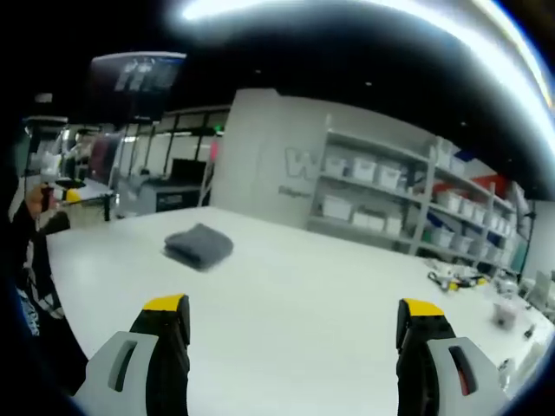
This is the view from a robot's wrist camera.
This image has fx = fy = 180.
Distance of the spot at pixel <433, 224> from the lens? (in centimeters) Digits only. 246
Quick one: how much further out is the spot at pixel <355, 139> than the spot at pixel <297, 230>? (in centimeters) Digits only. 92
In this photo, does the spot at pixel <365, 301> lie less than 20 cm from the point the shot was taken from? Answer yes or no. no
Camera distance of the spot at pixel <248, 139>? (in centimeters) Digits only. 274
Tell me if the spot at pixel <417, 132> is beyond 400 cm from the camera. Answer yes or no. no
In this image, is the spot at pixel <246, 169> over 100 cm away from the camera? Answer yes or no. yes
